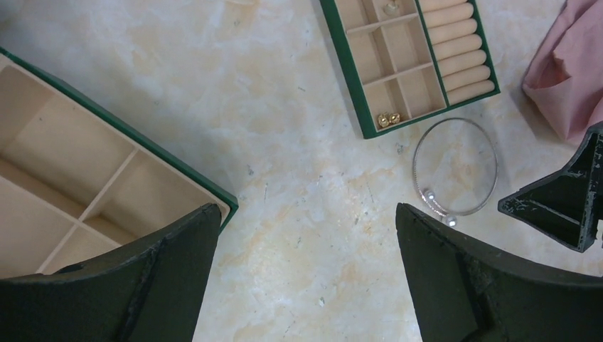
- Where along the depth axis is the spot at pixel (424, 282), counting from the camera (centimetres)? A rough figure will do.
- around 11 centimeters
- checking depth order, the spot at pixel (211, 158) or the spot at pixel (383, 279) nearer the camera?
- the spot at pixel (211, 158)
- camera to the spot at pixel (344, 162) distance pls
(in centimetres) A rough figure will do.
- around 30 centimeters
- distance from the spot at pixel (240, 235) to the spot at pixel (344, 162) (centimetres)? A rough figure will do.
- around 12 centimeters
- Tell me the distance from the viewpoint to the spot at pixel (548, 227). (in centimetres) A rough figure will do.
- around 27 centimeters
- Give me the range from the camera to the spot at pixel (238, 195). (in centimetres) A rough figure will do.
- around 28 centimeters
